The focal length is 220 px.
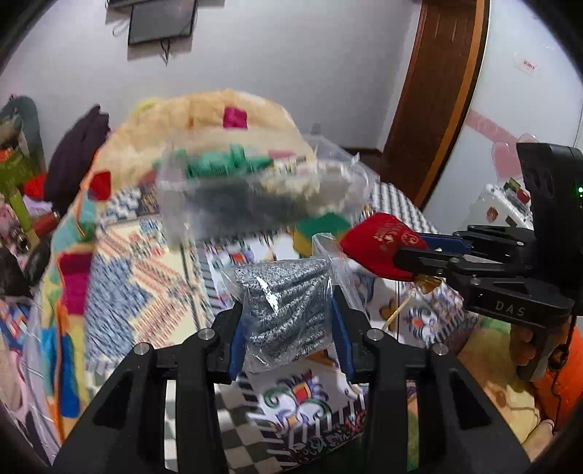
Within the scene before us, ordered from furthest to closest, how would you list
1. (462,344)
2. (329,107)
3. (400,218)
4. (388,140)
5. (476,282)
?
(388,140) → (329,107) → (400,218) → (462,344) → (476,282)

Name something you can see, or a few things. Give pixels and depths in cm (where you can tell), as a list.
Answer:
- patterned tablecloth (146, 276): 18.0 cm
- clear plastic bin (262, 193)
- wooden door (438, 91): 134.4 cm
- pouch (379, 244): 15.6 cm

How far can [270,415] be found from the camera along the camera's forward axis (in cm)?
11.8

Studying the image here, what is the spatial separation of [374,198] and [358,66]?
1793mm

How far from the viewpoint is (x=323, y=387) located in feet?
0.46

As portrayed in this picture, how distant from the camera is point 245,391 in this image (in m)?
0.13

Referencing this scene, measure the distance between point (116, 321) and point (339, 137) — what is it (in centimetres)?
214.9

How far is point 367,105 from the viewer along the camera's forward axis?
5.896 ft

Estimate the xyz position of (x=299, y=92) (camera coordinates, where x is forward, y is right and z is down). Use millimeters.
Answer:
(1468, 59, -1097)

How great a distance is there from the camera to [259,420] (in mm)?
113

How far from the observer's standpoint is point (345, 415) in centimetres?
12.3

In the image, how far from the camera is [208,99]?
2.011 ft

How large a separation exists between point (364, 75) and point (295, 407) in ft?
7.16

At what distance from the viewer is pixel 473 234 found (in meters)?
0.15

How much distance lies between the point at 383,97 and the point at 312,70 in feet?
2.90

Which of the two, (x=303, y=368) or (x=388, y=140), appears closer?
(x=303, y=368)

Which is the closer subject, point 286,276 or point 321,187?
point 286,276

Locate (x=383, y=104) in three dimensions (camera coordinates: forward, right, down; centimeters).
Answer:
(184.7, 92.0, -132.2)
